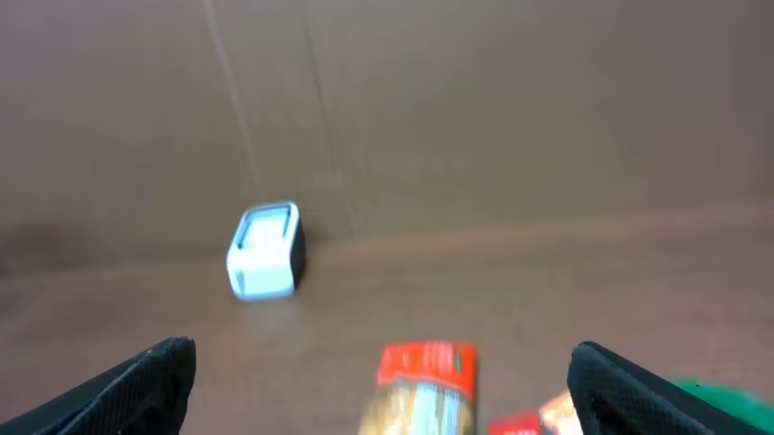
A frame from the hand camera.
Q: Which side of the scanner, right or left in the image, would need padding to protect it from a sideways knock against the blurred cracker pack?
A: Right
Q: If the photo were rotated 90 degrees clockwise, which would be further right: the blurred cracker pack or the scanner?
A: The scanner
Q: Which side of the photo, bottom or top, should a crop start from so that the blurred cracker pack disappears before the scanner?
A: Bottom
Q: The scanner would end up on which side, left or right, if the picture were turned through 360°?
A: Left
